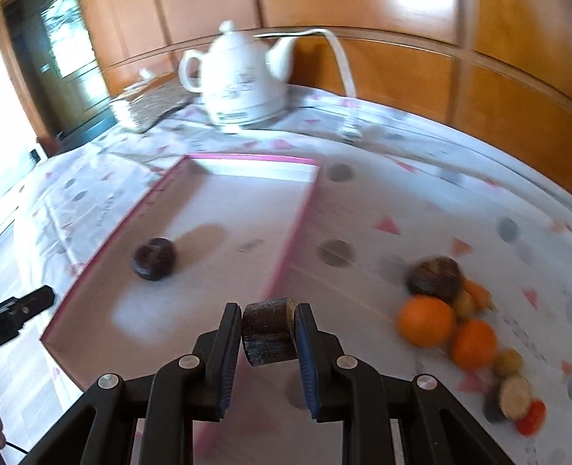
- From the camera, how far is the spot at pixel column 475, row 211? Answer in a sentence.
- The depth is 253 millimetres.
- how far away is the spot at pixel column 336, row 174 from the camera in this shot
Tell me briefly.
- Roughly 312 millimetres from the viewpoint.
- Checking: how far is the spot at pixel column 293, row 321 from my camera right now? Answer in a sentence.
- Its depth is about 118 millimetres.
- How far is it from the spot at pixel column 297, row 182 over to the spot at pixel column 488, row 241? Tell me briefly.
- Close to 231 millimetres.
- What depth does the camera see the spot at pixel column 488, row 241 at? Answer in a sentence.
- I'd say 231 millimetres.
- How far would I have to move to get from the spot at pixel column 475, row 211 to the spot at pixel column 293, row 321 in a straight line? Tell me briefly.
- Around 264 millimetres, point to point.
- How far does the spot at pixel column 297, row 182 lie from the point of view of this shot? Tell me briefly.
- Around 306 millimetres.
